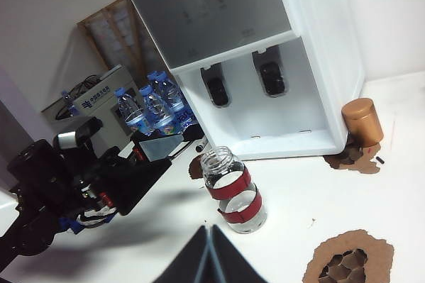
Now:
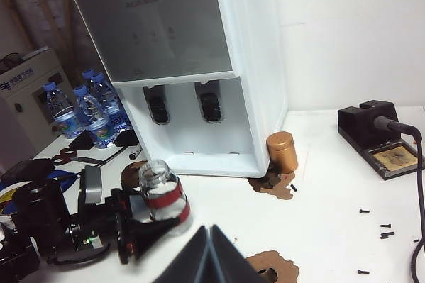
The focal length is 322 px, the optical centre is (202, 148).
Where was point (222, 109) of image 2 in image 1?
[285, 79]
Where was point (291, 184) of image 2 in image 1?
[376, 156]
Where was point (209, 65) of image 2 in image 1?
[265, 30]
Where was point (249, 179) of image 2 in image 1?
[325, 156]
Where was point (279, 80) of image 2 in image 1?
[350, 44]
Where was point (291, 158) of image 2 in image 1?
[374, 127]
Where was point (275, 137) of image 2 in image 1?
[352, 105]
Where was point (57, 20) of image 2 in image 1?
[127, 39]
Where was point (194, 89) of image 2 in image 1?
[252, 62]
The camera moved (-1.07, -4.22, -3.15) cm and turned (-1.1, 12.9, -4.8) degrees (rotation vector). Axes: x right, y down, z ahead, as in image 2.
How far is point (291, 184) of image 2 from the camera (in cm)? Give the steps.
Same point in image 1: (376, 156)
Lens distortion: small
Without the rotation = (376, 156) rotated by (1.1, -12.9, 4.8) degrees = (290, 160)
Disparity in y = 160 - 184 = -24 px
Pixels from centre = 160 - 148 = 12 px
Depth = (focal length * move down - pixels from centre * move ahead) / disparity = (322 * (-4.22) - 12 * (-3.15)) / (-24) = (-1358.84 - (-37.8)) / (-24) = -1321.04 / (-24) = 55.0 cm
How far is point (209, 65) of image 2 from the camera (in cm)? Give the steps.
Same point in image 1: (265, 30)
Lens distortion: small
Without the rotation = (265, 30) rotated by (1.1, -12.9, 4.8) degrees = (202, 28)
Disparity in y = 28 - 65 = -37 px
Pixels from centre = 28 - 148 = -120 px
Depth = (focal length * move down - pixels from centre * move ahead) / disparity = (322 * (-4.22) - (-120) * (-3.15)) / (-37) = (-1358.84 - 378) / (-37) = -1736.84 / (-37) = 46.9 cm
